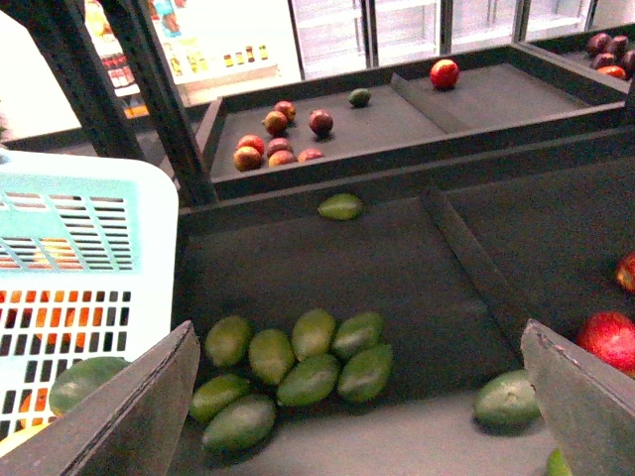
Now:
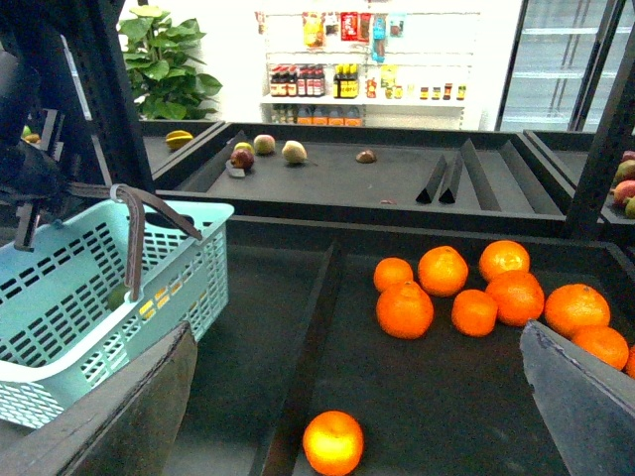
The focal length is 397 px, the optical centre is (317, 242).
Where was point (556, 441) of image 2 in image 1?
on the gripper
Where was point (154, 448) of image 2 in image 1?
on the gripper
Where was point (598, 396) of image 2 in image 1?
on the gripper
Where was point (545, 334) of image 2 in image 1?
on the gripper
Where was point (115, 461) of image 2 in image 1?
on the gripper
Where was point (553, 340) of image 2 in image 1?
on the gripper
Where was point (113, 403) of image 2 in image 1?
on the gripper
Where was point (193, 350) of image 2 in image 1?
on the gripper
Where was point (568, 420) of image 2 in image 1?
on the gripper
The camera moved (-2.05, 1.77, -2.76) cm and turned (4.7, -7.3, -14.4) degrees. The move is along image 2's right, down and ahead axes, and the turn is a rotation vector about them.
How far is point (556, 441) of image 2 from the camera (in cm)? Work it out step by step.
Same point in image 1: it moves with the camera, so can't triangulate
Depth by eye: about 8.7 cm
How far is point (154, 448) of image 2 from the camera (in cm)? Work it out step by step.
Same point in image 1: it moves with the camera, so can't triangulate
Depth by eye: about 8.2 cm
